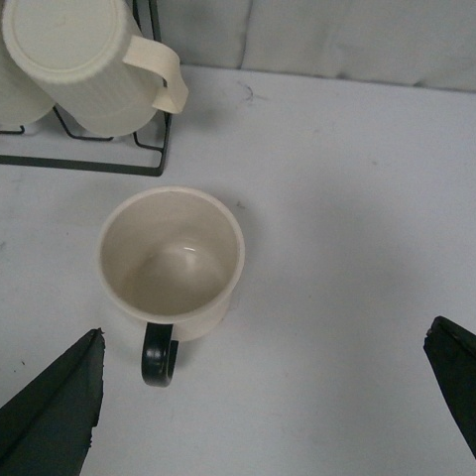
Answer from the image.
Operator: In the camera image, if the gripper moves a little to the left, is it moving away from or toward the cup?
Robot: toward
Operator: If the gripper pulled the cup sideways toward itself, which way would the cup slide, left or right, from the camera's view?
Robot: right
